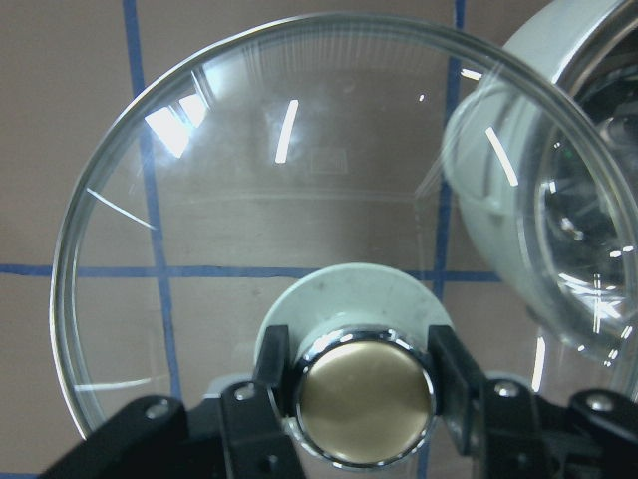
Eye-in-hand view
viewer distance to the point at column 371, row 344 - 13.2 cm
distance between the point at column 371, row 344 and the point at column 321, row 206 - 24.5 cm
estimated depth of the point at column 535, row 275 - 25.0 cm
foreground pick, the point at column 379, row 420 vs the point at column 138, row 365 - the point at column 379, row 420
the point at column 446, row 69 camera distance - 34.5 cm
the point at column 321, row 206 compared to the point at column 448, row 41, nearer - the point at column 448, row 41
